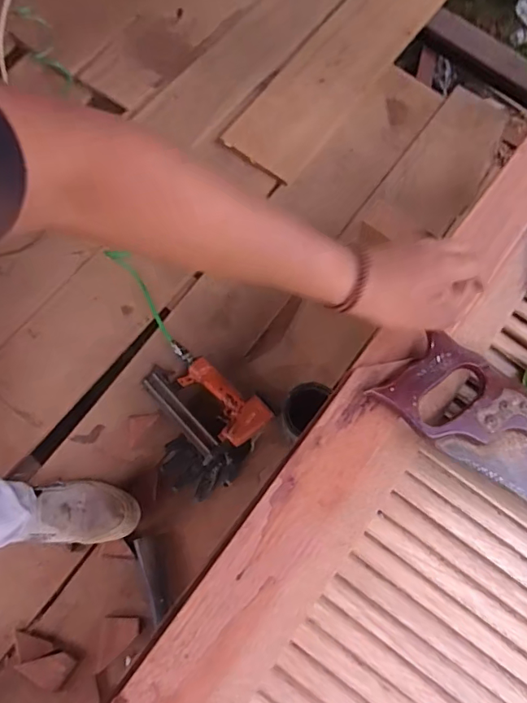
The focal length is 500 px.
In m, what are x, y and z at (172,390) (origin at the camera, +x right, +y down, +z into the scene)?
(-0.179, 0.094, 1.037)

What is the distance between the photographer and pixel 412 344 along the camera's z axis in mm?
519

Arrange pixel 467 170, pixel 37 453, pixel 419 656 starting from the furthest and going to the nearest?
1. pixel 467 170
2. pixel 37 453
3. pixel 419 656

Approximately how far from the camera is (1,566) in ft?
3.040

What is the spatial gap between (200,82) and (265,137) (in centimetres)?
19.3

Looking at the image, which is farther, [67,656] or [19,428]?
[19,428]

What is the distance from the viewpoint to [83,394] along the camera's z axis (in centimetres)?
104.9

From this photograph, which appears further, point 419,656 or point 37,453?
point 37,453

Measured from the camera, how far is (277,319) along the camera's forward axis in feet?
3.526

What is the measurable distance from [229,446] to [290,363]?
0.216 metres

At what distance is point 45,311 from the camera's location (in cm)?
110.2

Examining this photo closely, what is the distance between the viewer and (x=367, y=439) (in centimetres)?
47.9

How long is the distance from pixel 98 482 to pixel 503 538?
0.751 m

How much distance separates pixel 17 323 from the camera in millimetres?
1089

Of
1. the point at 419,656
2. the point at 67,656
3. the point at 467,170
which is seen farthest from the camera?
the point at 467,170

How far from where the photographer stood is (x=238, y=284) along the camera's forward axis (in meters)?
1.098

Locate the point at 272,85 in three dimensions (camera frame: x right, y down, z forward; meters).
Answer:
(0.034, -0.625, 1.283)

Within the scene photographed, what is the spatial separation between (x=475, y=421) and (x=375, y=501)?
0.129 m

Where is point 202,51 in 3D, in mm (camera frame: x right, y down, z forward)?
(-131, -699, 1297)

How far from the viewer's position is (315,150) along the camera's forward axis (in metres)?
1.257

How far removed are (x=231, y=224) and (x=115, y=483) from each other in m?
0.753

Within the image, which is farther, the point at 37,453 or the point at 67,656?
the point at 37,453

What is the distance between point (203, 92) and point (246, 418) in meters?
0.810
